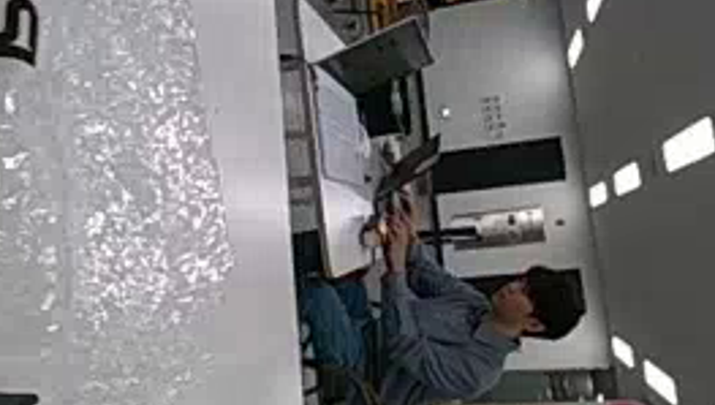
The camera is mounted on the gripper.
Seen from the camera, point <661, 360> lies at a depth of 6.80 m.
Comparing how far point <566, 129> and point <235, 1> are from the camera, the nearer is point <235, 1>.
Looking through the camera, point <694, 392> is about 5.80 m away.
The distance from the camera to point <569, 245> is 9.25 m.
